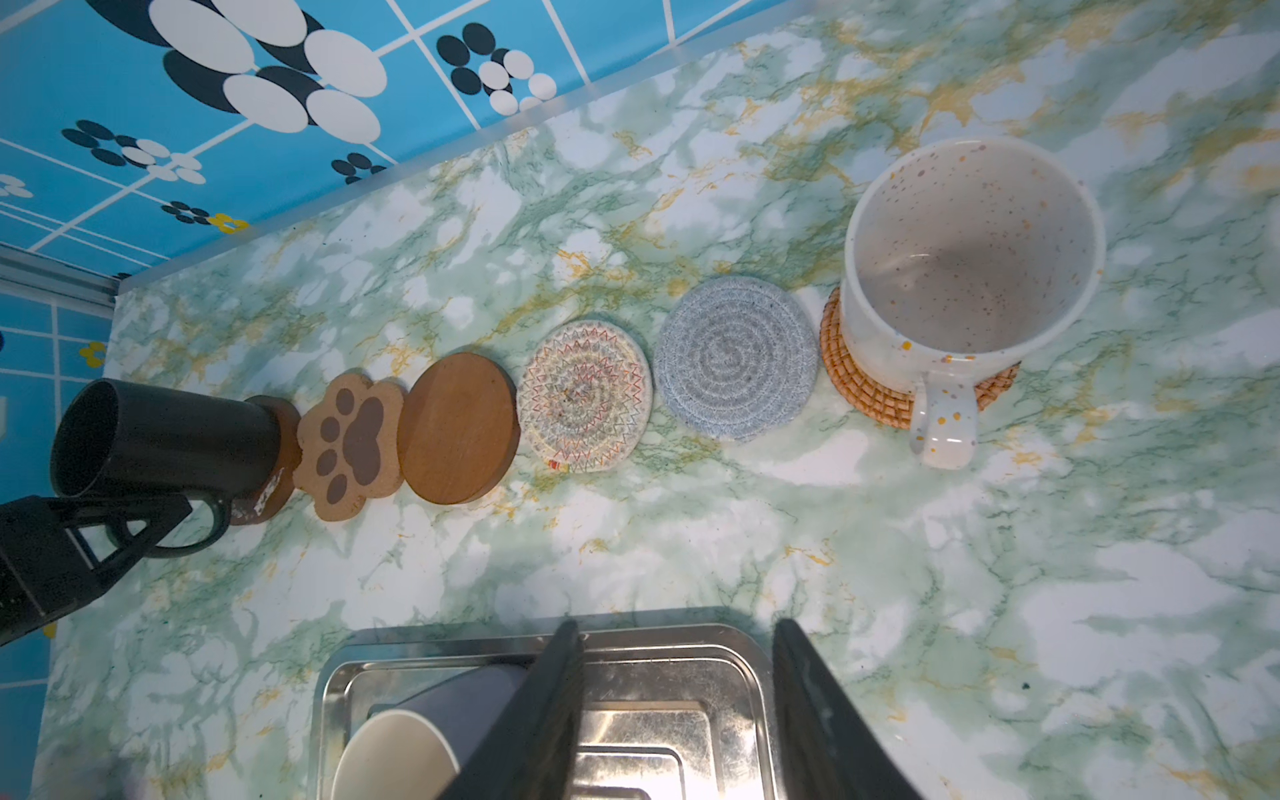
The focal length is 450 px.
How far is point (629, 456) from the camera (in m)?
0.308
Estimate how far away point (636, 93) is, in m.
0.368
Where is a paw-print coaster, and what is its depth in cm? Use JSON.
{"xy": [349, 471], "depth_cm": 37.2}
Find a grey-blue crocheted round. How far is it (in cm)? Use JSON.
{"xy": [735, 365], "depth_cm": 29.3}
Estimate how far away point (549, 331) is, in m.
0.348
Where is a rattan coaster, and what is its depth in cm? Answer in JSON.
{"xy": [887, 404], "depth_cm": 26.3}
